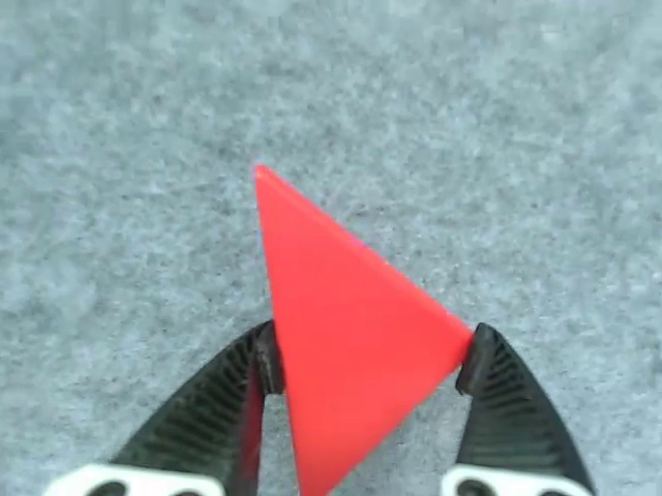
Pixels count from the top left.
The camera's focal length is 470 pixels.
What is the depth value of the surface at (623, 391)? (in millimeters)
160 millimeters
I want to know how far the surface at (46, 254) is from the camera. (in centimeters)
13.5 centimeters
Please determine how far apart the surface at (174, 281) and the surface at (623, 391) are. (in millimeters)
153 millimeters
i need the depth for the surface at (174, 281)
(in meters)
0.140 meters
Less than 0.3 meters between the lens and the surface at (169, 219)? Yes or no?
Yes
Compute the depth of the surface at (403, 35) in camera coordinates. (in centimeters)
12.6 centimeters
